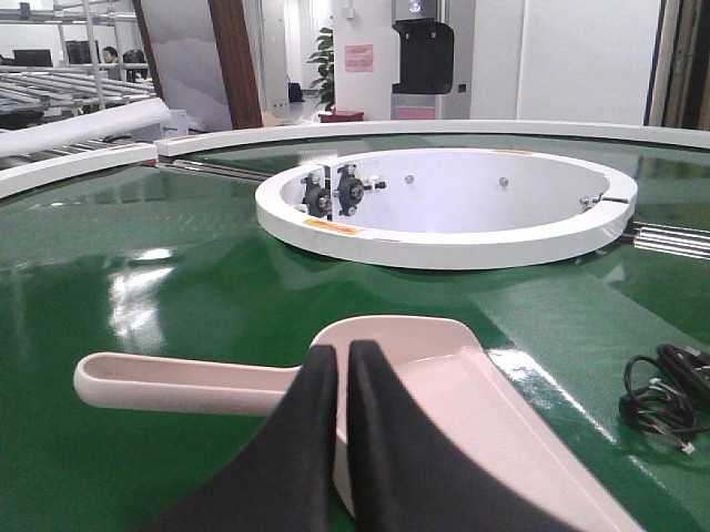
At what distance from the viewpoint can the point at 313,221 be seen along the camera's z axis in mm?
710

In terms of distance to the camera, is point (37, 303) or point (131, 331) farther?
point (37, 303)

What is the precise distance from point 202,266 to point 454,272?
30.2cm

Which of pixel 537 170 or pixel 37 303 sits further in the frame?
pixel 537 170

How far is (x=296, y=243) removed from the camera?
0.708 m

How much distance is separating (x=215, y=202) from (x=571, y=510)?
0.771 m

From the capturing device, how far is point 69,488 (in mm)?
336

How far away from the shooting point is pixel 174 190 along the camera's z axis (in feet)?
3.462

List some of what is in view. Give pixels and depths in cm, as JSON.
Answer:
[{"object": "dustpan", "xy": [444, 376], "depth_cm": 42.9}]

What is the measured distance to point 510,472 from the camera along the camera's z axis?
1.094 feet

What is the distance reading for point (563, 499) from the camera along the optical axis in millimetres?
311

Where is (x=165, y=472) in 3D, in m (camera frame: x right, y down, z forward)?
(-0.108, 0.145, 0.346)

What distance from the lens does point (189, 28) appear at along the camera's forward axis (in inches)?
77.22

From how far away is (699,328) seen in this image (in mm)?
498

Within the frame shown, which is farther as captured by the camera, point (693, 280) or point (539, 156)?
point (539, 156)

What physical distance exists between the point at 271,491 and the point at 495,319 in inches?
18.75

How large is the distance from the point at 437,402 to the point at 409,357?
50mm

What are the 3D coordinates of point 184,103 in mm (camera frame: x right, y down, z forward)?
(-604, -545, 2162)
